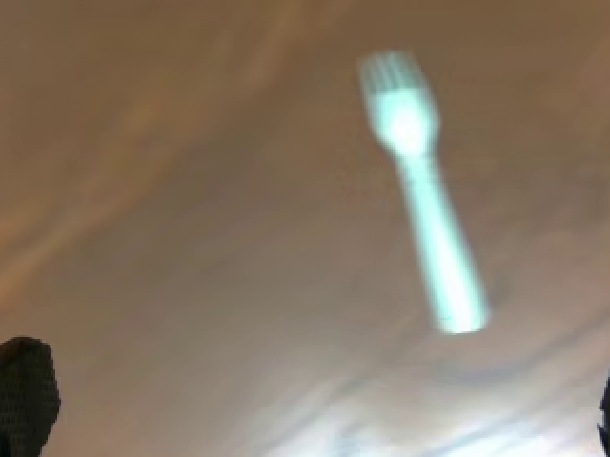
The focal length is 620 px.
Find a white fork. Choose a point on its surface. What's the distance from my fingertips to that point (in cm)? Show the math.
Where the fingertips would meet: at (322, 395), depth ≈ 9.5 cm
White fork: at (403, 115), depth ≈ 33.8 cm
Forward = object depth - fingertip depth = 33.8 - 9.5 = 24.3 cm
Right of the fingertips ≈ 4.3 cm
Down from the fingertips ≈ -6.4 cm
Distance = √(forward² + right² + down²) = √(24.3² + 4.3² + (-6.4)²) = 25.5 cm
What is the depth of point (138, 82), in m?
0.346
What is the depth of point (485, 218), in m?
0.337
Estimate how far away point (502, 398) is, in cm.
34.1
